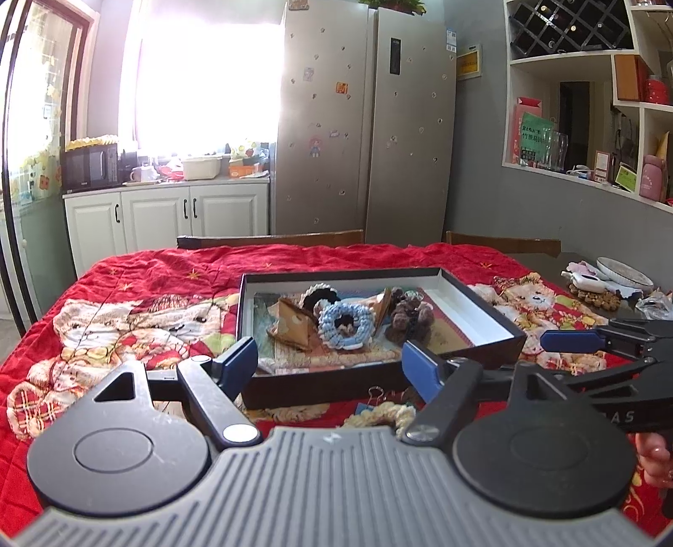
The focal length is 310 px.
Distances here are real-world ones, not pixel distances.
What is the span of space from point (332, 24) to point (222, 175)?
1.084 meters

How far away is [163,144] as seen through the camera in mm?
1857

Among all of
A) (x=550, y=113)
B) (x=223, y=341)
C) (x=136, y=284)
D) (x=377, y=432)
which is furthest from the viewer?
(x=550, y=113)

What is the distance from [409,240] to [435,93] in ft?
2.646

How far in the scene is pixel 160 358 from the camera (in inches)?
11.71

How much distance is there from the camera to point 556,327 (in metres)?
0.394

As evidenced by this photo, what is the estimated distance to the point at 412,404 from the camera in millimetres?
256

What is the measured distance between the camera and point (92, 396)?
0.208ft

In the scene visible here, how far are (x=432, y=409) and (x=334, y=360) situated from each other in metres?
0.262

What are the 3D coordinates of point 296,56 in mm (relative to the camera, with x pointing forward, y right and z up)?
(1167, -165, 944)

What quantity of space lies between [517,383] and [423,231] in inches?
64.36

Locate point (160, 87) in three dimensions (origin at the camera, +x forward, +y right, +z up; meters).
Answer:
(1.699, -1.222, 1.275)

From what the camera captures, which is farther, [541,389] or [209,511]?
[541,389]

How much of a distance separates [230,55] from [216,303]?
2073mm

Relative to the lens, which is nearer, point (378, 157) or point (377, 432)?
point (377, 432)

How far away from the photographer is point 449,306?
1.458 ft

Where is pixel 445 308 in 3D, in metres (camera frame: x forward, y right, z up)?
(0.440, 0.166, -0.061)

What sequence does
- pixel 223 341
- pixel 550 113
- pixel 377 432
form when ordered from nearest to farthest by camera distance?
pixel 377 432 → pixel 223 341 → pixel 550 113

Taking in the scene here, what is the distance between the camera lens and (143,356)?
0.976ft

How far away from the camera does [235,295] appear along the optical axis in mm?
455

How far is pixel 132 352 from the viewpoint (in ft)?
0.987

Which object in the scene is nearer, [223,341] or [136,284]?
[223,341]

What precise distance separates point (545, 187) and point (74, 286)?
1508mm
